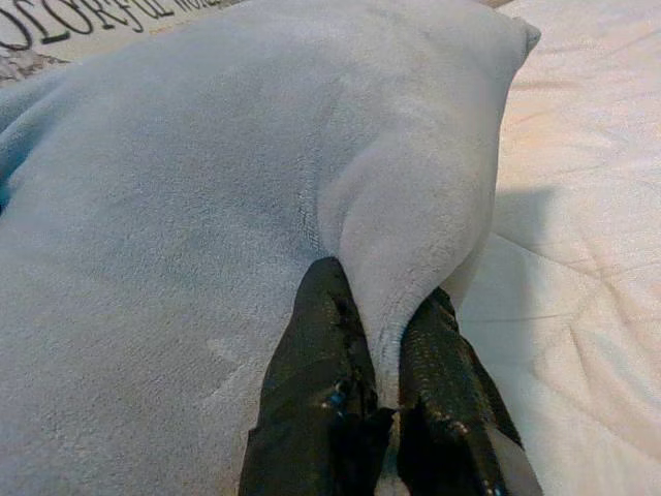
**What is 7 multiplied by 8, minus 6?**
The result is 50.

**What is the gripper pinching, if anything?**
A soft, light blue-grey plush item

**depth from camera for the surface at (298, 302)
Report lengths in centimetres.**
8 centimetres

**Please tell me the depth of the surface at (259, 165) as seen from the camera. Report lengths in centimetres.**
11 centimetres

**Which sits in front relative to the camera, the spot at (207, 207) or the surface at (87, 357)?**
The surface at (87, 357)

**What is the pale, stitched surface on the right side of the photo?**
Quilted bedding, such as a bedspread

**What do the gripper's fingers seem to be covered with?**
They seem to be wrapped in shiny black tape or a similar textured black covering.

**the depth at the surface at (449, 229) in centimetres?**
8 centimetres

